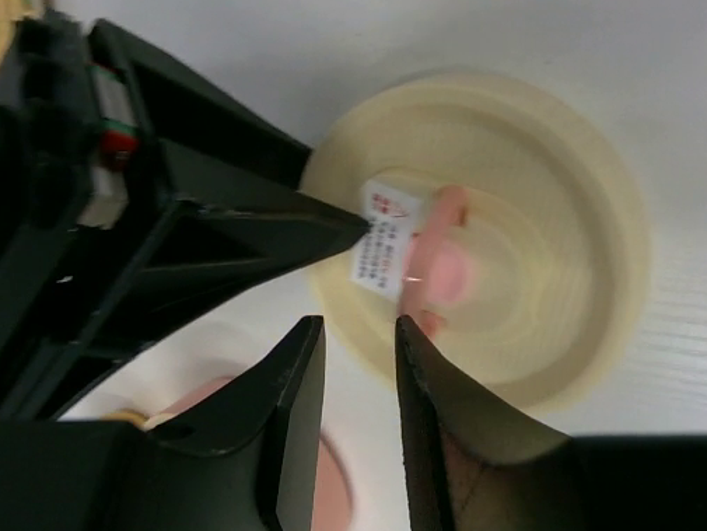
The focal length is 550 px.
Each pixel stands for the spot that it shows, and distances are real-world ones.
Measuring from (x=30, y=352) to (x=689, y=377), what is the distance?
0.594 feet

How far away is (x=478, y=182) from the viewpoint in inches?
6.65

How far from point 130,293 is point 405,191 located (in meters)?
0.087

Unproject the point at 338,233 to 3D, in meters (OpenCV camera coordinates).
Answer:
(-0.005, -0.010, 0.172)

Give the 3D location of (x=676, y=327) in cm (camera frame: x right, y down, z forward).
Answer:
(9.4, 1.8, 15.7)

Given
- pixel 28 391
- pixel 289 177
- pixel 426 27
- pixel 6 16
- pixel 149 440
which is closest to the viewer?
pixel 149 440

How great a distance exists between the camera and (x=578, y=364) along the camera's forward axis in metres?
0.170

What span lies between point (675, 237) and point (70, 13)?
269 millimetres

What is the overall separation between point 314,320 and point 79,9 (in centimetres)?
20.9

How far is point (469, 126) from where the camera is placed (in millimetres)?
163

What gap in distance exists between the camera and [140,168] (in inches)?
4.94

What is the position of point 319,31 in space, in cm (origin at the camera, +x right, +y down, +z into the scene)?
(-1.1, -8.0, 18.5)

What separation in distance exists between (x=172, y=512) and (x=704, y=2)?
0.494 feet

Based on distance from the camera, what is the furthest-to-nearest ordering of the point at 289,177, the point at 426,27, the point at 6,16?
the point at 6,16
the point at 289,177
the point at 426,27

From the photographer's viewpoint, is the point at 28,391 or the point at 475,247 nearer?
the point at 28,391

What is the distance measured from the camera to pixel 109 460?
33 millimetres

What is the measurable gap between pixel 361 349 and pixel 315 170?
0.072 meters

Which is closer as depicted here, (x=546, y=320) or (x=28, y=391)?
(x=28, y=391)

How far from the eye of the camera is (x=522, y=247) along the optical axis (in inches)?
6.70

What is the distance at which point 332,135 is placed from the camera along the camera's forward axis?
7.29 inches

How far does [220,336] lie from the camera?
0.287 meters

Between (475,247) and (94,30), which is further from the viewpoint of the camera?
(475,247)

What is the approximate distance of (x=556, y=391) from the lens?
175mm
